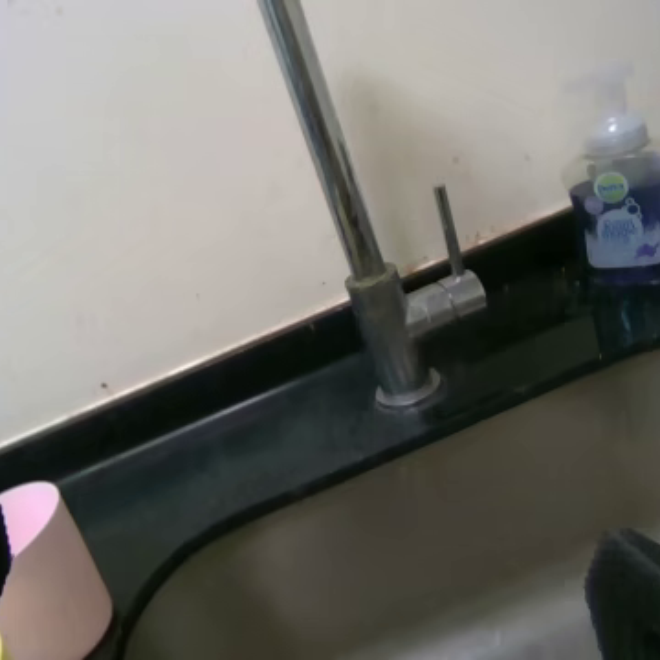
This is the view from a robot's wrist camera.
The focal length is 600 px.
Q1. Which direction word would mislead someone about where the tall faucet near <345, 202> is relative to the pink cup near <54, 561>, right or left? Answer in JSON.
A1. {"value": "left"}

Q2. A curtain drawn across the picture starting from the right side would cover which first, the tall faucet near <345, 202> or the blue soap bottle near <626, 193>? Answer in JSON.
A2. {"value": "the blue soap bottle"}

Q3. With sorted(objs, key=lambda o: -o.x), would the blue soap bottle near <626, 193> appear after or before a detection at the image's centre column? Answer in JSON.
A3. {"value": "before"}

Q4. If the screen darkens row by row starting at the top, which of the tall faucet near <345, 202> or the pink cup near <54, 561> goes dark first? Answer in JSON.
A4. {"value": "the tall faucet"}

